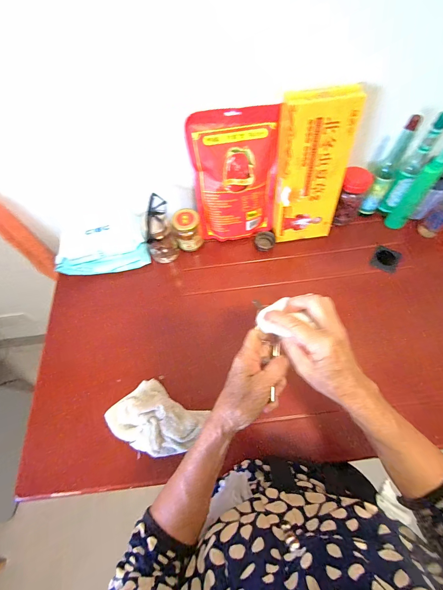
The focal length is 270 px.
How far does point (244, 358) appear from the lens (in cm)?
31.5

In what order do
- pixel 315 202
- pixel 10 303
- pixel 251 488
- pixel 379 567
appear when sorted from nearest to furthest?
pixel 379 567
pixel 251 488
pixel 315 202
pixel 10 303

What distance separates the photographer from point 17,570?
1101mm

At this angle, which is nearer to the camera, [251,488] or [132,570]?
[132,570]

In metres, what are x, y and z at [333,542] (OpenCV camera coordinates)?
(0.096, 0.212, 0.228)

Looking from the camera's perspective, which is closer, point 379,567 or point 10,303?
point 379,567

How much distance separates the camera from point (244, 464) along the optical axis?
0.423 m

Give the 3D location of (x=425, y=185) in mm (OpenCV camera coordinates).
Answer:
(449, -242, 589)

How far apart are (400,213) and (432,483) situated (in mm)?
597

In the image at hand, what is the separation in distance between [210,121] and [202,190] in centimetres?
13.4

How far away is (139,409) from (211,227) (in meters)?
0.438

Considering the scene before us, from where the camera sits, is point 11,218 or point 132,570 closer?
point 132,570

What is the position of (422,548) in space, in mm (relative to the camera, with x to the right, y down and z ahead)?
(184, 232, 244)

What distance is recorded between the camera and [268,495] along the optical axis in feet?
1.037

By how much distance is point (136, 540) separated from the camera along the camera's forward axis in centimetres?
28.2

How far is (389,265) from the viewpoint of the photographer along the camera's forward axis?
2.015 feet

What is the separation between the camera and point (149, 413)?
1.561ft

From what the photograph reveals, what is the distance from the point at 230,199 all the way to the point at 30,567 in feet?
5.551

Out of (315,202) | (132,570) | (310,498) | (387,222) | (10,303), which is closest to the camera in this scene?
(132,570)

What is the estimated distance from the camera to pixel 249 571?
0.228 metres

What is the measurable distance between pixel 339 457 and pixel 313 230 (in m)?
0.496

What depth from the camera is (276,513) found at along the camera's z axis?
0.291 m

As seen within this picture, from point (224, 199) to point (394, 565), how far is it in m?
0.592
